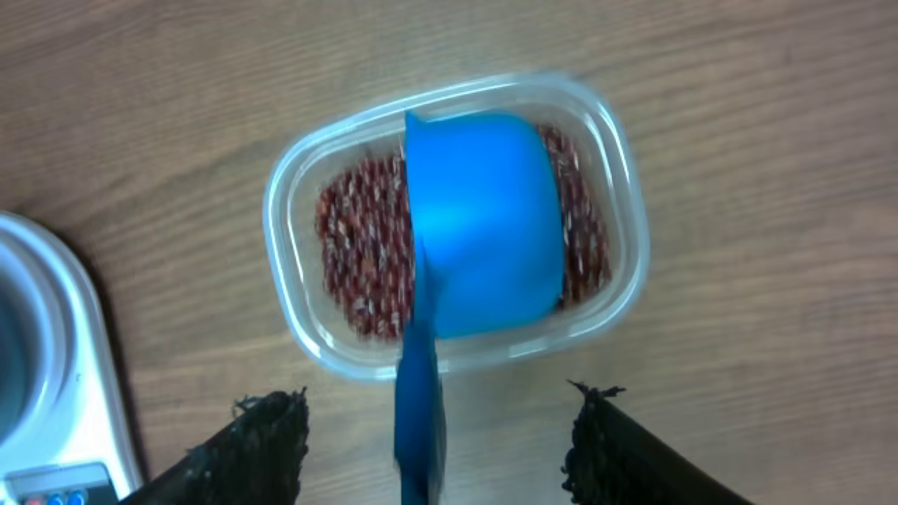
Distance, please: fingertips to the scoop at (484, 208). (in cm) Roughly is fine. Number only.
7
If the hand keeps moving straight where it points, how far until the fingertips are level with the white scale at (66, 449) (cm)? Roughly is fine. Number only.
12
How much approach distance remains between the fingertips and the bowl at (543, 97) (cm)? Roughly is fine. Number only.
13
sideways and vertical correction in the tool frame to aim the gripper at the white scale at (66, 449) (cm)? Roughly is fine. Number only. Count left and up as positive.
+23, -15
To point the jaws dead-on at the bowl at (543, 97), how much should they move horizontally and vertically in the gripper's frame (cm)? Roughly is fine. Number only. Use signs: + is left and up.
-4, +5
